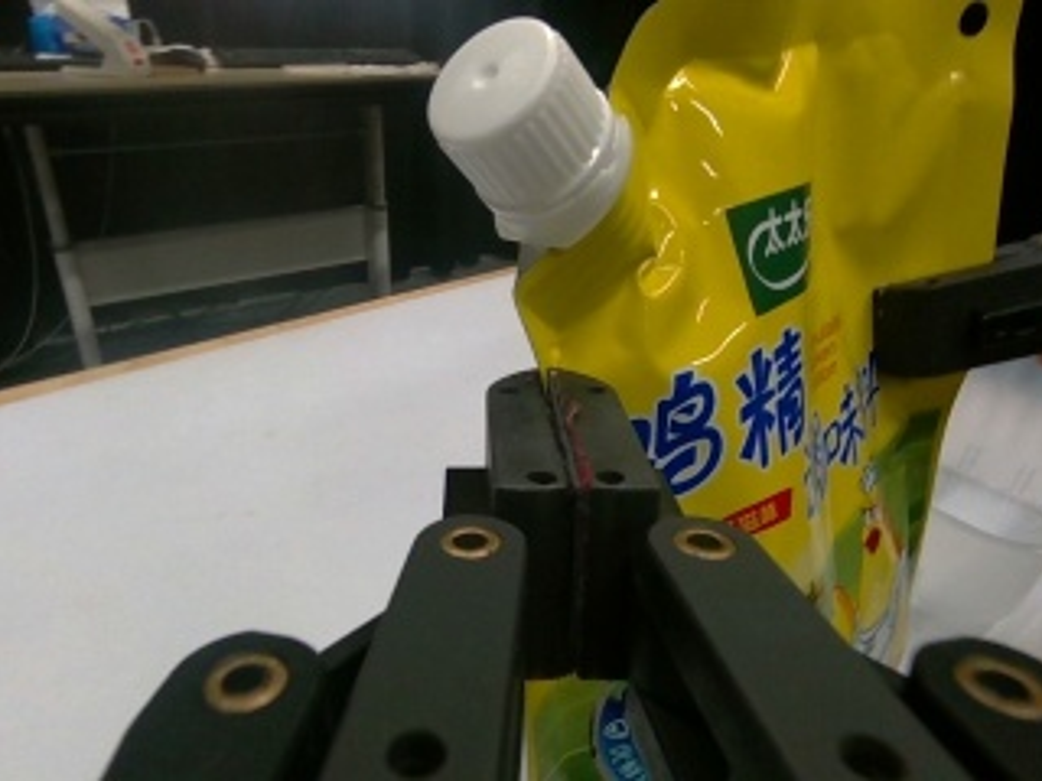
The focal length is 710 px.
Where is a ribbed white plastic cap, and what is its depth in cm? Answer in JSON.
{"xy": [529, 131], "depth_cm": 9.3}
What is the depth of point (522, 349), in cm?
50.3
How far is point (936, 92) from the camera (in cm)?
15.5
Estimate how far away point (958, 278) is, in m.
0.165
